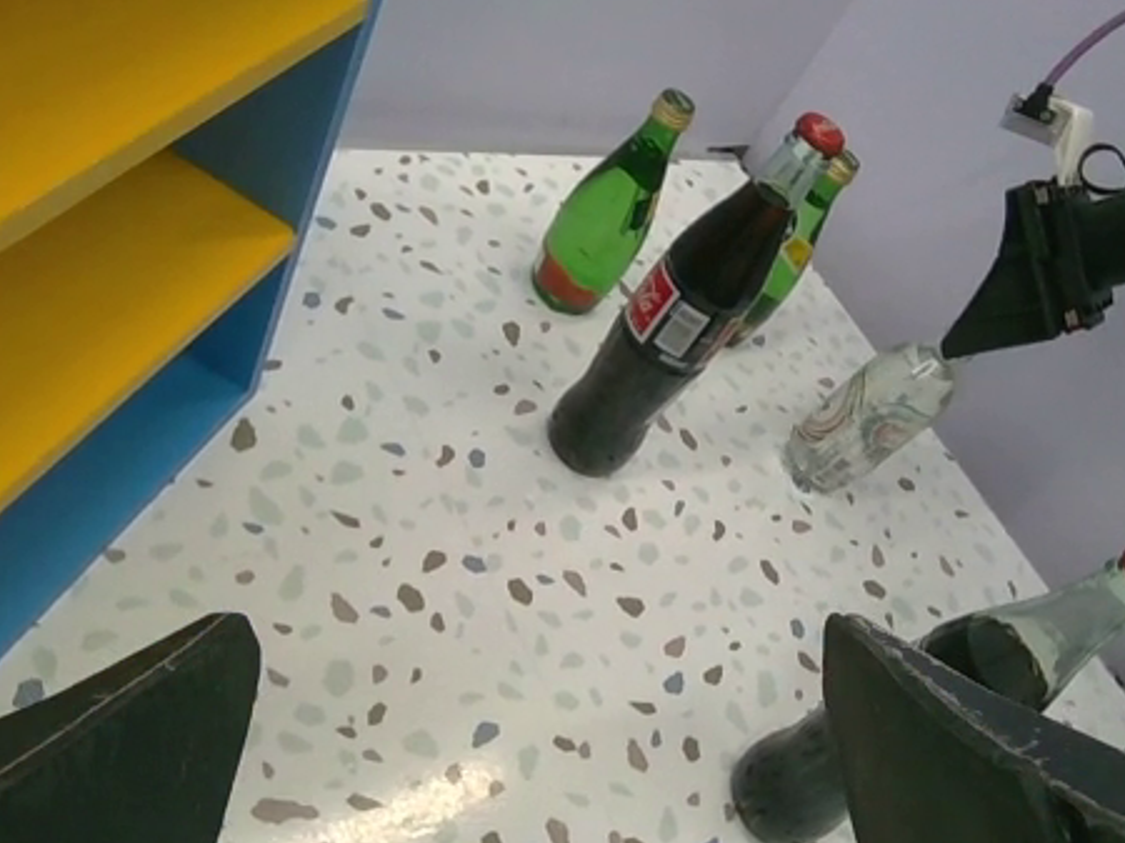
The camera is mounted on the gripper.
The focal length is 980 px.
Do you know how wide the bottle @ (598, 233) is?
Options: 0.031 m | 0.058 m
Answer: 0.058 m
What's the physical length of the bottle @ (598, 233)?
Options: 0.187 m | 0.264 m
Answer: 0.187 m
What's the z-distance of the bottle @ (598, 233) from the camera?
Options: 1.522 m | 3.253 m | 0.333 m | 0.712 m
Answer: 0.712 m
